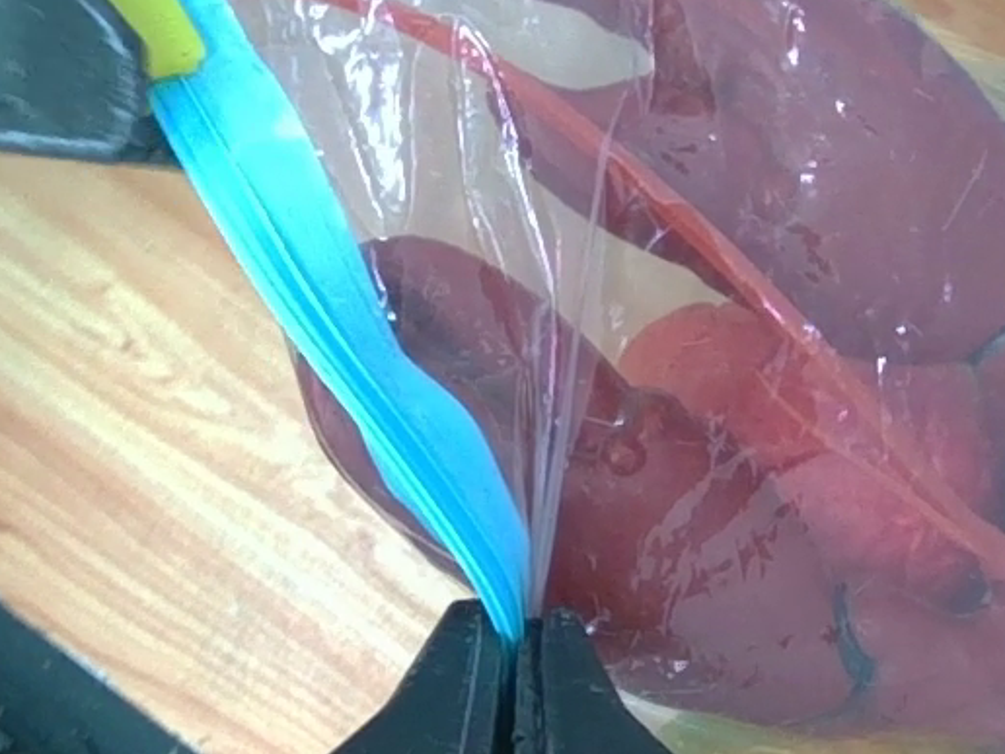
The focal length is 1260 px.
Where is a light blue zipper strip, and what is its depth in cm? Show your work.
Position in the image: (230, 119)
Opposite edges: (266, 300), (357, 248)
Span in pixels = sqrt((357 - 266)^2 + (300 - 248)^2) = 105 px
Real span ≈ 1.1 cm
Depth = focal length * real span / span in pixels = 1260 * 1.1 / 105 = 13.2 cm
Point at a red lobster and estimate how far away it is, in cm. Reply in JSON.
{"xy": [871, 552], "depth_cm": 16.8}
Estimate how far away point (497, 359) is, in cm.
13.8
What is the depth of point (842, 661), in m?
0.169
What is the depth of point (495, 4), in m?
0.150
